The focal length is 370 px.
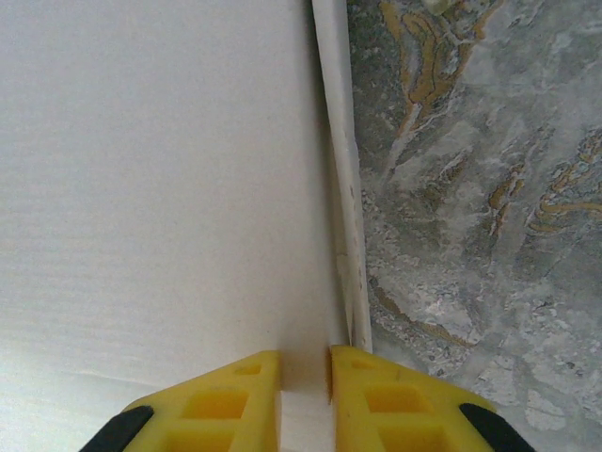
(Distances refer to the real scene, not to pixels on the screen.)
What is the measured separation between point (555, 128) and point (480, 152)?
18mm

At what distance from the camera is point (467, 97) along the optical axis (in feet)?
0.31

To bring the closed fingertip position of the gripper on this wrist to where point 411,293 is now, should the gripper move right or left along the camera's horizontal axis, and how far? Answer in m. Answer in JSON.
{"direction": "right", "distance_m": 0.035}

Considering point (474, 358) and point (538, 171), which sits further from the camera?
point (474, 358)

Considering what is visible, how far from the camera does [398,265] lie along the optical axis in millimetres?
120

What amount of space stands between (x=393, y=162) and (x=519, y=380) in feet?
0.28

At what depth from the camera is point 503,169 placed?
3.88 inches

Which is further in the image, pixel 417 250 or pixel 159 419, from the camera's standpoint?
pixel 417 250

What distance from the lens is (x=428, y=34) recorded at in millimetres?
93

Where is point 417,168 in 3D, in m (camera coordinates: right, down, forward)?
(0.033, -0.017, 0.106)

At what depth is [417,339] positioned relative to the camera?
0.13 meters

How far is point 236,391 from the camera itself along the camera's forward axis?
7.1cm

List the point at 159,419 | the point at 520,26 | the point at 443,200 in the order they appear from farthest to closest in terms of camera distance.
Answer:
the point at 443,200 > the point at 520,26 > the point at 159,419

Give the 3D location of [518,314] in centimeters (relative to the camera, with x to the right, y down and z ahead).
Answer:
(6.7, 2.7, 11.2)

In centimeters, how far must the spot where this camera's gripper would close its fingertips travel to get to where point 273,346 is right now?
1.1

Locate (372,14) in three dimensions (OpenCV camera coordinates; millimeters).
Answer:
(18, -56, 96)

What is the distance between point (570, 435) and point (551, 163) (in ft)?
0.30

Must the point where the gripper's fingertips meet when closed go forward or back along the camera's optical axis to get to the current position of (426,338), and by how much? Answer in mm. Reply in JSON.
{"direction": "forward", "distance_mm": 33}

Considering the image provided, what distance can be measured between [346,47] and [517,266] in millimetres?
79

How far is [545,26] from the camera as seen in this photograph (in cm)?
8.5

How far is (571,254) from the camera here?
0.10m

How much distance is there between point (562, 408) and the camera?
0.389 ft

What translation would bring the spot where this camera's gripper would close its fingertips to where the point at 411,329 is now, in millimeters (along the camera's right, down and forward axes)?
(37, 0, 33)

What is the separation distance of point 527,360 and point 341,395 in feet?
0.27

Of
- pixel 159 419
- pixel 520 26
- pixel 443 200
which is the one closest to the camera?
pixel 159 419

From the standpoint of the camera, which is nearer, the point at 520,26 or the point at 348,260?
the point at 520,26

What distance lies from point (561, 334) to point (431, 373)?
43mm
